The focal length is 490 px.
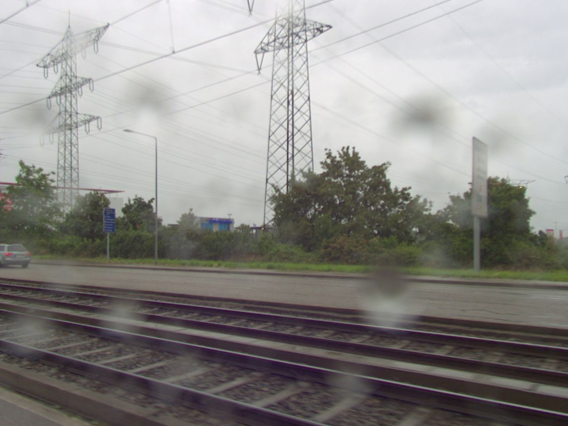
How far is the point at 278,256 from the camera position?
32856mm

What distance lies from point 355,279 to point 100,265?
876 inches

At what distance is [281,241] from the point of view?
37991 millimetres

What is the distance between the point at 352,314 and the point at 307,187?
27.8 metres

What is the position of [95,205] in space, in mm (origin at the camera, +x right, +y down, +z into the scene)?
(-15794, -612, 40019)

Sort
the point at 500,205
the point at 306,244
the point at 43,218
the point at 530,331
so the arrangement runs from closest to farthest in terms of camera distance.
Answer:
the point at 530,331, the point at 500,205, the point at 306,244, the point at 43,218

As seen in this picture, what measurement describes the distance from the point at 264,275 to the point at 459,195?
536 inches

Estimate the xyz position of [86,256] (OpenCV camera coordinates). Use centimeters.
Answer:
(-1630, 348, 3914)

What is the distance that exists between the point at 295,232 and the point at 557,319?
25723 millimetres

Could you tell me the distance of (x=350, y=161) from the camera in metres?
37.1

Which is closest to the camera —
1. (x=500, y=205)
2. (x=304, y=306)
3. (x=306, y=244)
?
(x=304, y=306)

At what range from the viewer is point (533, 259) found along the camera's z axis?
28256mm

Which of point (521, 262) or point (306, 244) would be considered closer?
point (521, 262)

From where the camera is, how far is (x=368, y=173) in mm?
38550

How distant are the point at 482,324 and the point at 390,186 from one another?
3003 centimetres

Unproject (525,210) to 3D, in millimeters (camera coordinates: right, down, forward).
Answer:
(13526, -81, 29068)

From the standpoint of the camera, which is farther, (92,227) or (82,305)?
(92,227)

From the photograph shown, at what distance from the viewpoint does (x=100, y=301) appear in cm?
1286

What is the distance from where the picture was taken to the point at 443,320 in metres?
8.79

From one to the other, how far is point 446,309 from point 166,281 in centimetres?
1243

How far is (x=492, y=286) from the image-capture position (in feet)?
58.7

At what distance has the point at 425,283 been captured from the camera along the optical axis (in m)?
19.1

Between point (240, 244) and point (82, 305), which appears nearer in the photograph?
point (82, 305)
